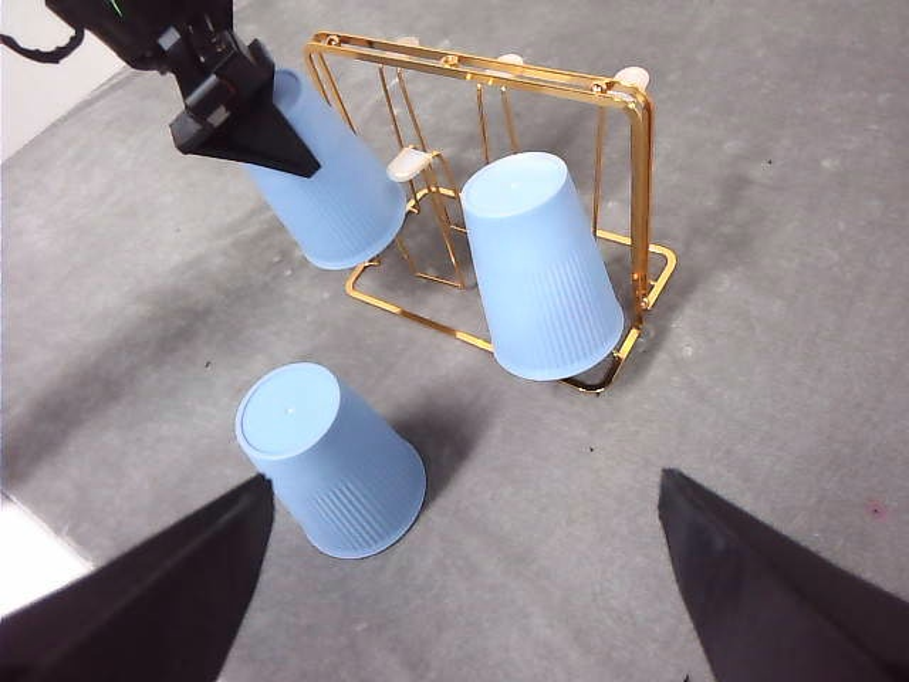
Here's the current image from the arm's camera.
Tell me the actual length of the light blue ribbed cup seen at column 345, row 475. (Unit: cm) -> 12.5
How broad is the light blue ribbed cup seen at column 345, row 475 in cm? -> 6.7
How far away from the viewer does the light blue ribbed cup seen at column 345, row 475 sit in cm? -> 33.2
